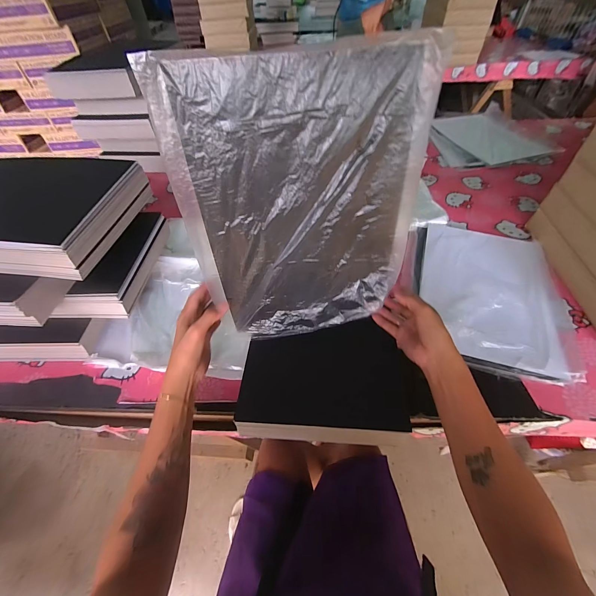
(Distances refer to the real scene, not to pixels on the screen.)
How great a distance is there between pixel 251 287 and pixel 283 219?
12.3 cm

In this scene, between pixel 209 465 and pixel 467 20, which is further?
pixel 467 20

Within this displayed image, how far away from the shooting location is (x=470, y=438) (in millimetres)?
363

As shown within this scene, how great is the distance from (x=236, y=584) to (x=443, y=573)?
0.96 m

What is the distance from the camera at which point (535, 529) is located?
301 millimetres

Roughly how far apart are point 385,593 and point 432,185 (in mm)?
998

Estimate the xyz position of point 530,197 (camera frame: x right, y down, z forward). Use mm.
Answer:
(698, -303, 891)

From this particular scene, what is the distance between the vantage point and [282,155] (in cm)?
33.1

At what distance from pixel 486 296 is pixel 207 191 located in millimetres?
596

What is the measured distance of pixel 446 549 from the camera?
3.478ft

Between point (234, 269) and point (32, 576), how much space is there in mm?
1493

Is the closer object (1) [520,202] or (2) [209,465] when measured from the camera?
(1) [520,202]

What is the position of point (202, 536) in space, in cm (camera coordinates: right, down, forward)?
(-36.0, 89.9, 111.9)

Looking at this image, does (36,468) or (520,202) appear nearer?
(520,202)

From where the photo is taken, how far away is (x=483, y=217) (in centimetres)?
82.9

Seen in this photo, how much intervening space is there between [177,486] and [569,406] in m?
0.61

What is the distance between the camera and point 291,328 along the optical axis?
19.18 inches

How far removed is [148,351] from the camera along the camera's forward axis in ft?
1.83

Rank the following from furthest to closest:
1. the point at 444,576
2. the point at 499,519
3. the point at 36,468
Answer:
1. the point at 36,468
2. the point at 444,576
3. the point at 499,519

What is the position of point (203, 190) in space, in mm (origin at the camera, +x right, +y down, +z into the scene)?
(-110, -125, 345)

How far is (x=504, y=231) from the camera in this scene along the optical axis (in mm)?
787

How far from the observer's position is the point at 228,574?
1.660ft

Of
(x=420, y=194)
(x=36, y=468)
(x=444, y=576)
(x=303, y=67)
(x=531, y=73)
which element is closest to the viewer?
(x=303, y=67)
